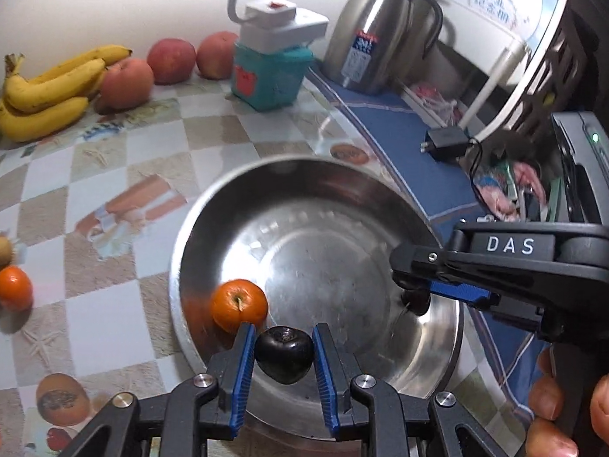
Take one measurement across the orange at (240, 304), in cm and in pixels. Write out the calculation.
Physical span ≈ 3.7 cm
Endpoints: (211, 313), (266, 297)
Span in the image = √((266 - 211)² + (313 - 297)²) = 57 px
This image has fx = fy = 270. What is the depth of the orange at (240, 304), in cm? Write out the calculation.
Distance = focal length · physical span / span in the image = 270 · 3.7 / 57 = 17.5 cm
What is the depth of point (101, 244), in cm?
18.8
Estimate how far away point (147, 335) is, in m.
0.169
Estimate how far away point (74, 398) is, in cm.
13.1
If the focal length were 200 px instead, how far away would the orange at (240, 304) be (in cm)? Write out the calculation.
Distance = focal length · physical span / span in the image = 200 · 3.7 / 57 = 13.0 cm
